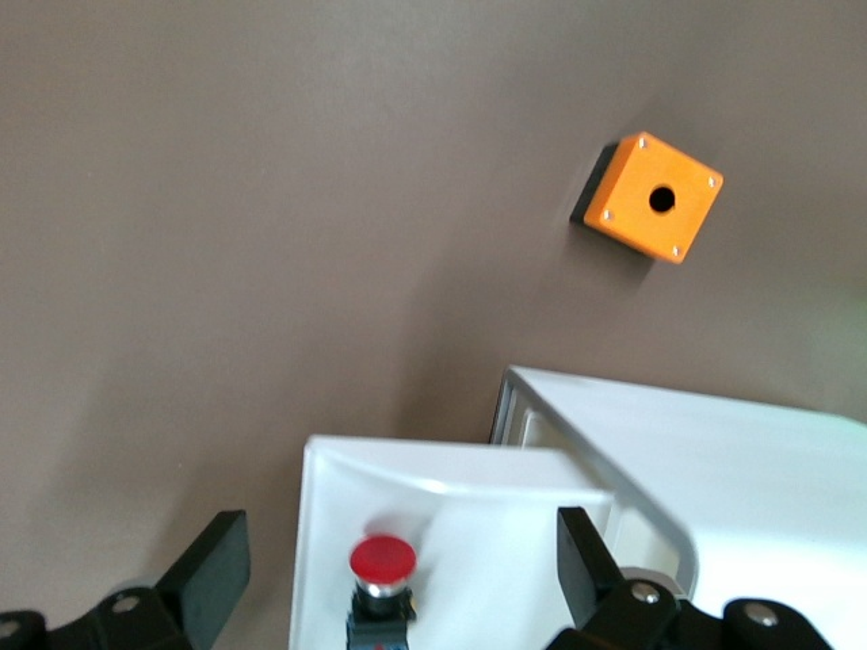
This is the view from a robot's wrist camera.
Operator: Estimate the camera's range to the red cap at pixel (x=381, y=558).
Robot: 299 millimetres.
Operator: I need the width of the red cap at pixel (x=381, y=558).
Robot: 37 millimetres.
